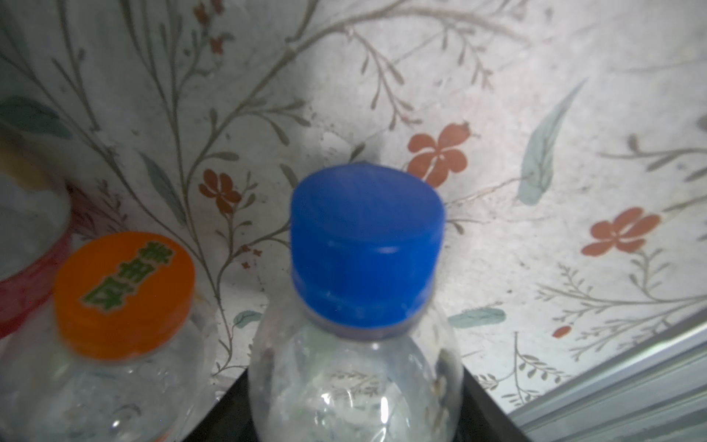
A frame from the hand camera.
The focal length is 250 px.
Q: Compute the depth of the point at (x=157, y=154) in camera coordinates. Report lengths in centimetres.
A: 8.4 cm.
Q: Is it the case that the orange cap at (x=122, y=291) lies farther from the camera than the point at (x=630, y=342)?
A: No.
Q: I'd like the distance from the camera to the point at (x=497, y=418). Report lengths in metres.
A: 0.063 m.
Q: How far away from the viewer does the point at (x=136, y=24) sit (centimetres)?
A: 6.3 cm.
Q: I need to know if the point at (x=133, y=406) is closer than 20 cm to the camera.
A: Yes.
